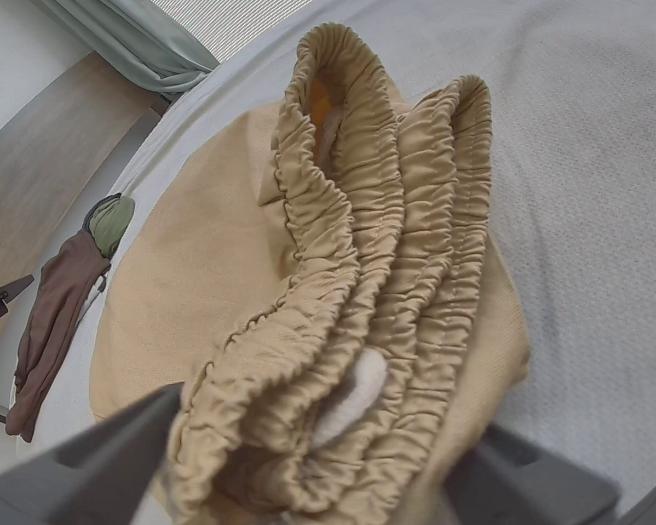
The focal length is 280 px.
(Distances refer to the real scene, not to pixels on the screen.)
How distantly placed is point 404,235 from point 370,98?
46 millimetres

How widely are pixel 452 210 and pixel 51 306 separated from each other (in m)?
0.580

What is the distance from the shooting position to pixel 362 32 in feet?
0.857

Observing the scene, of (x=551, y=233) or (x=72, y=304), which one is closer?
(x=551, y=233)

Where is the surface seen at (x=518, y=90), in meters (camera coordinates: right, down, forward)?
(0.093, -0.079, 0.109)

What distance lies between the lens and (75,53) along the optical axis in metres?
0.741

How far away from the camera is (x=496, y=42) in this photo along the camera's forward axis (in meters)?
0.132

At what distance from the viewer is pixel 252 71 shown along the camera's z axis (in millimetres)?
456

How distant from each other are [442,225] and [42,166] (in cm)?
120.0

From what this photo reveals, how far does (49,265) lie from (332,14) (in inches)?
28.14

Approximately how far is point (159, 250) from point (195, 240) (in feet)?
0.135

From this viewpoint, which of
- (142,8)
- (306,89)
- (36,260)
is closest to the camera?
(306,89)

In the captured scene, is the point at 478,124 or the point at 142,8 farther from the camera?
the point at 142,8

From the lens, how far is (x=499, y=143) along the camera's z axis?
4.09 inches

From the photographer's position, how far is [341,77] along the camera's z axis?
0.276 feet

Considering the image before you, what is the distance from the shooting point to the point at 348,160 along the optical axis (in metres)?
0.088

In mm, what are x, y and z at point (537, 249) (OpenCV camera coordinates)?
(67, -3, 80)

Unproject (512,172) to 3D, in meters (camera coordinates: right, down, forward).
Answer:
(0.071, -0.033, 0.096)

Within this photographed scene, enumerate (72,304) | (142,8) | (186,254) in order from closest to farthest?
(186,254)
(72,304)
(142,8)

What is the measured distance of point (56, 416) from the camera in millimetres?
231

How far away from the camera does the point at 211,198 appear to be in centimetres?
16.1

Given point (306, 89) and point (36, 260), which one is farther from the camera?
point (36, 260)

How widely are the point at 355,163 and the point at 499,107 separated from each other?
8.6 centimetres
